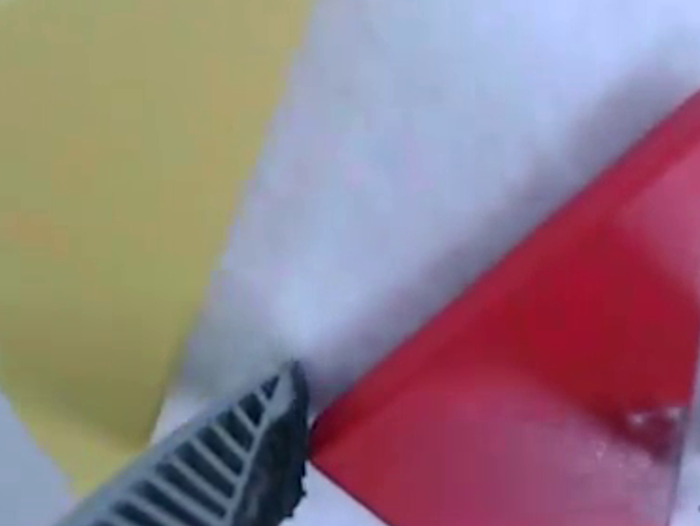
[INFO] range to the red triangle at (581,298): 10.7 cm
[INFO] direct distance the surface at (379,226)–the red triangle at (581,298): 2.7 cm
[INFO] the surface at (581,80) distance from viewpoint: 9.8 cm
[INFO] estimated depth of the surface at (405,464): 11.8 cm
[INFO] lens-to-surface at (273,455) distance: 10.6 cm
